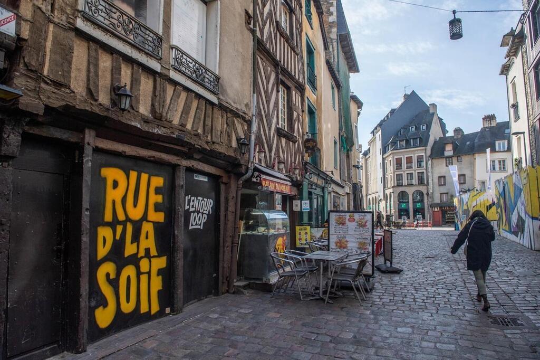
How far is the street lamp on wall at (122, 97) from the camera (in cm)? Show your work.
Edges: (125, 83), (125, 111)
Physical span ≈ 29.4 cm
Span in the image = 111 − 83 = 28 px
Focal length ≈ 370 px
Distance from the camera = focal length × physical span ÷ span in the image = 370 × 29.4 ÷ 28 = 388.5 cm
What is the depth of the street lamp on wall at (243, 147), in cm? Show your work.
Edges: (241, 137), (245, 154)
Physical span ≈ 31.7 cm
Span in the image = √((245 − 241)² + (154 − 137)²) = 17 px
Distance from the camera = focal length × physical span ÷ span in the image = 370 × 31.7 ÷ 17 = 689.9 cm
